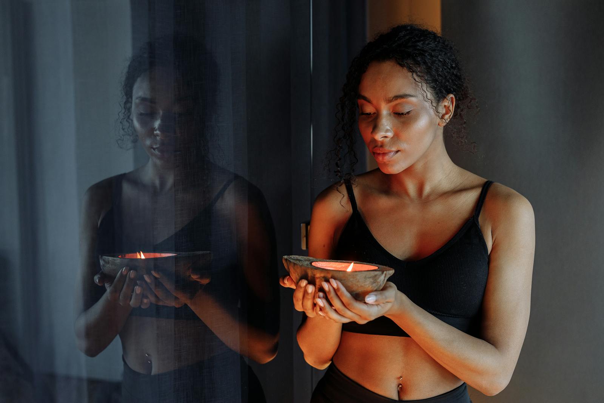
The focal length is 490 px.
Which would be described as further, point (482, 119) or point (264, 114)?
point (482, 119)

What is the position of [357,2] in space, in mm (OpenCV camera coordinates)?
(210, -750, 1835)

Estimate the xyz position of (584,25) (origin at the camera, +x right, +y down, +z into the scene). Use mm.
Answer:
(941, -587, 1623)

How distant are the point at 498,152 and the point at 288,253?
87 centimetres

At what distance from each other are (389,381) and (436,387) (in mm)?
107

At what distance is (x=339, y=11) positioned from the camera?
1.78 m

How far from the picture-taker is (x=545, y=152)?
1.70m

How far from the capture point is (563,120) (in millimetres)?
1658

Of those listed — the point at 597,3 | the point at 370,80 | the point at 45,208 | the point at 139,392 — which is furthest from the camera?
the point at 597,3

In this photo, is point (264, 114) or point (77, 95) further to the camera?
point (264, 114)

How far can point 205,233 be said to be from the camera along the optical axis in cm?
95

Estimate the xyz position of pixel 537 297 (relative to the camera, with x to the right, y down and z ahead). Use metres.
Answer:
(0.83, 0.34, 1.73)

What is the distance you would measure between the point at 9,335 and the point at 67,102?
30cm

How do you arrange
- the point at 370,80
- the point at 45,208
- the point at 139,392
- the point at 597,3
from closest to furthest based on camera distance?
1. the point at 45,208
2. the point at 139,392
3. the point at 370,80
4. the point at 597,3

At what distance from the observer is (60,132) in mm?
639

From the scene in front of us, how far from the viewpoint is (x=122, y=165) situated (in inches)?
28.8

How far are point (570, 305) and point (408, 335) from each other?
0.93 m

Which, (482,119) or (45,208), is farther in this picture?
(482,119)

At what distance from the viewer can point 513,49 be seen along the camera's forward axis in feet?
5.58

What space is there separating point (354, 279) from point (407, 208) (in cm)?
46

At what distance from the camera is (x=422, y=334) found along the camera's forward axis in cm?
99

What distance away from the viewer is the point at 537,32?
1.67 m

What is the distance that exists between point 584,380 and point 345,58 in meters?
1.42
